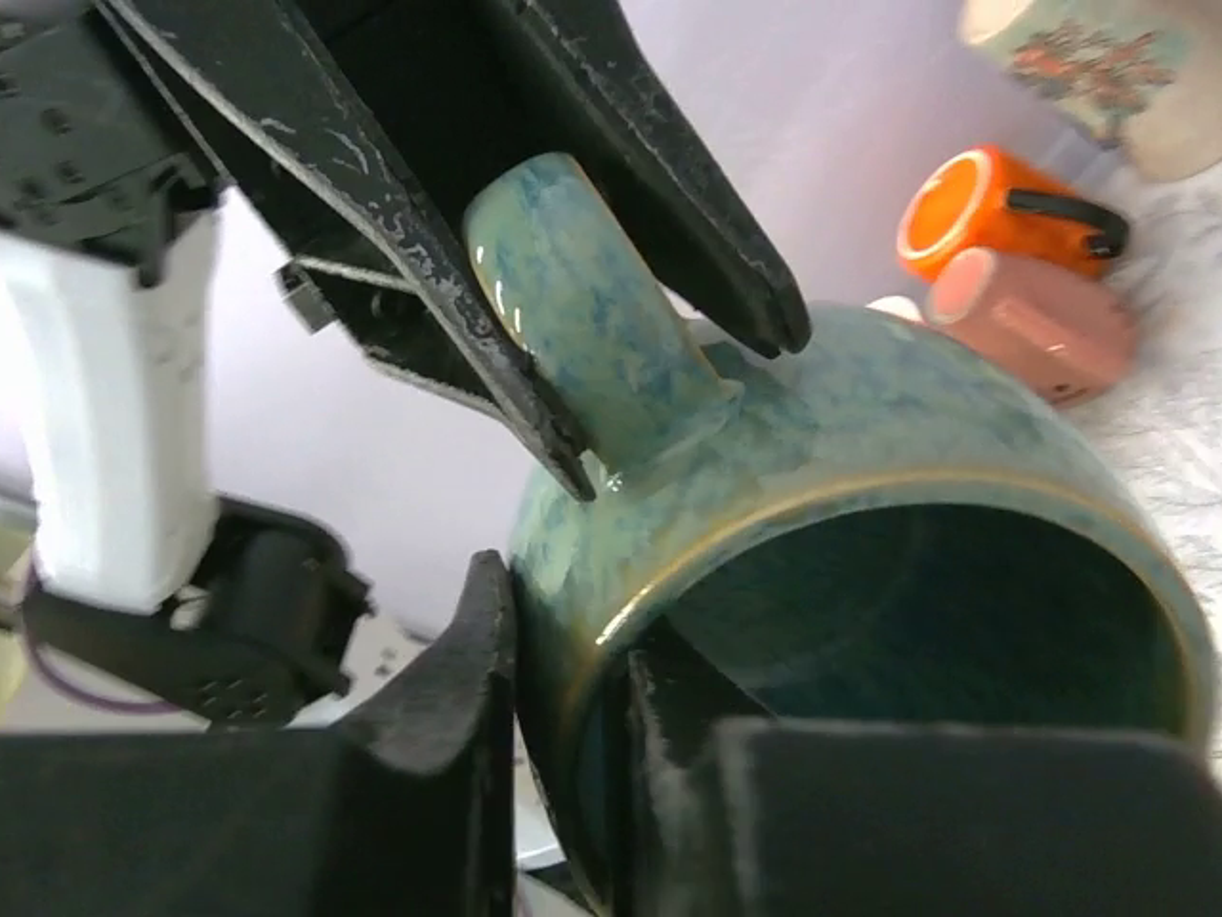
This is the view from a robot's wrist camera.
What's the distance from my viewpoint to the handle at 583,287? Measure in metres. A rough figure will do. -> It's about 0.10 metres away.
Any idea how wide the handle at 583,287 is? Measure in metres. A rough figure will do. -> Close to 0.02 metres.
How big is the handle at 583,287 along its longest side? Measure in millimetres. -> I make the handle at 583,287 about 40 millimetres.
